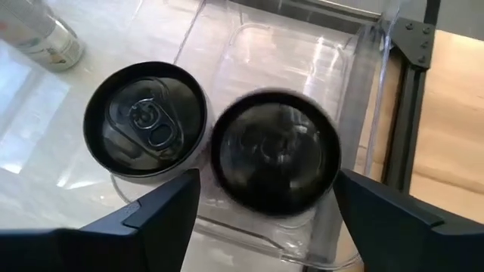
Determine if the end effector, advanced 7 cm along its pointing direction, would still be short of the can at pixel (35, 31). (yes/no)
yes

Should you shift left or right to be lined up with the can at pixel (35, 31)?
I'm going with left.

